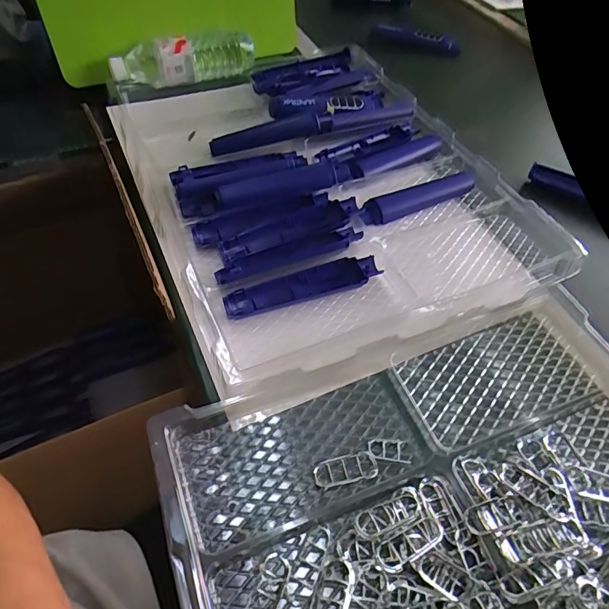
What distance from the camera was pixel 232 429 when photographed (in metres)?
0.40

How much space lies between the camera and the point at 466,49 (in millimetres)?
1036

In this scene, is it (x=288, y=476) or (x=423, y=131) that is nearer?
(x=288, y=476)

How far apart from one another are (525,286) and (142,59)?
2.095 feet

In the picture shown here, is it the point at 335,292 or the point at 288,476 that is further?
the point at 335,292

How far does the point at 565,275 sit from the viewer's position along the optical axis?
20.57 inches

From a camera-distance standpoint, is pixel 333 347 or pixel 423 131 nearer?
pixel 333 347

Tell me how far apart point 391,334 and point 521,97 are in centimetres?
89.8

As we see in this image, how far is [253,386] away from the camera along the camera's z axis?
1.296 feet

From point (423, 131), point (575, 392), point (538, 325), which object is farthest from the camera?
point (423, 131)

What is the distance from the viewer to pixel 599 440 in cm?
41.0

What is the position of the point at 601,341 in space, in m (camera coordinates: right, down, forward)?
(0.287, 0.036, 0.448)

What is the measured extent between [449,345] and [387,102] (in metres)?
0.43

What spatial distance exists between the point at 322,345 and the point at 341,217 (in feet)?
0.56

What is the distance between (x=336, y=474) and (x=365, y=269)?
217 mm

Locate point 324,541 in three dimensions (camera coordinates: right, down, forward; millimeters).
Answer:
(15, 176, 343)

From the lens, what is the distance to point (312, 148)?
630 mm

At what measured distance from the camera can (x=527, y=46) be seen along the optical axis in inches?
38.88

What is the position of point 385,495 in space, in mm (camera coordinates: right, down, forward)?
(63, 149, 362)

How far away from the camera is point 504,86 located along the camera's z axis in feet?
3.42

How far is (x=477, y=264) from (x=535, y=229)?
0.10 metres

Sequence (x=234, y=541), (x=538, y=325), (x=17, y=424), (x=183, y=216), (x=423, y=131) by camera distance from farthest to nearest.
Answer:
(x=17, y=424) → (x=423, y=131) → (x=183, y=216) → (x=538, y=325) → (x=234, y=541)

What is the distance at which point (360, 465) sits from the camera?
0.38 metres
